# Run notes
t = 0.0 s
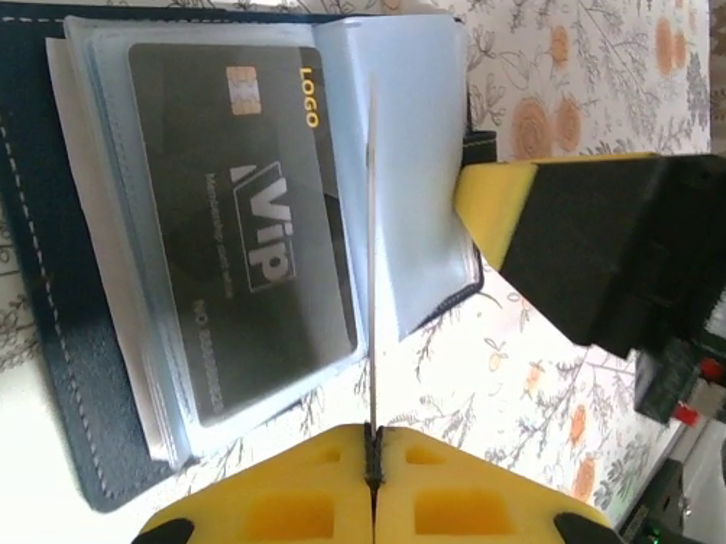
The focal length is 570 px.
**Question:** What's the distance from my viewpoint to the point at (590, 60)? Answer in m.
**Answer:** 0.303 meters

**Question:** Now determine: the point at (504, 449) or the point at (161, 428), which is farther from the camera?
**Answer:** the point at (504, 449)

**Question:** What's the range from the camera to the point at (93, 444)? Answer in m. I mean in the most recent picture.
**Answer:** 0.117 meters

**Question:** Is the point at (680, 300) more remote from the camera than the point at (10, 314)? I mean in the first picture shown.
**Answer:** yes

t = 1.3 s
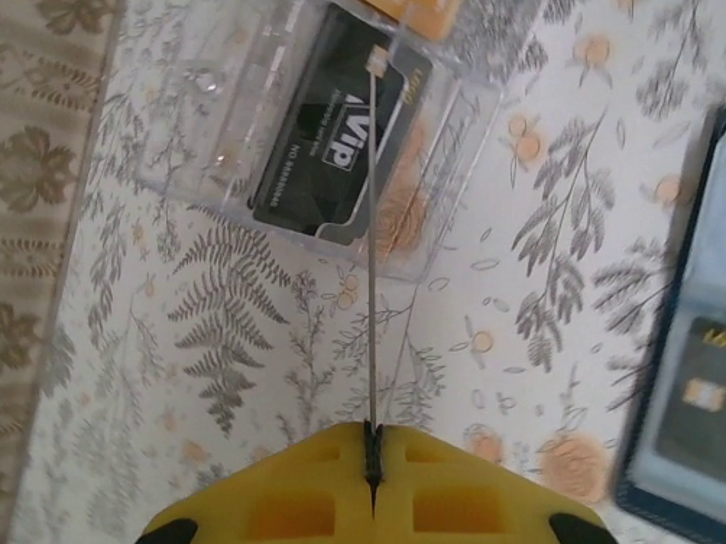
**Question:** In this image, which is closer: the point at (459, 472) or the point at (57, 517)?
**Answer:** the point at (459, 472)

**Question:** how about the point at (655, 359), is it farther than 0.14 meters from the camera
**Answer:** yes

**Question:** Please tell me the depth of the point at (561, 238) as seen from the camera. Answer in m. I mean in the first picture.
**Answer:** 0.164 meters

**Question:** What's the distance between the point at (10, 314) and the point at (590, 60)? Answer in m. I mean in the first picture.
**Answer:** 0.301 meters

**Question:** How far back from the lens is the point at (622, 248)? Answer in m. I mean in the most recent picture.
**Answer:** 0.227 meters

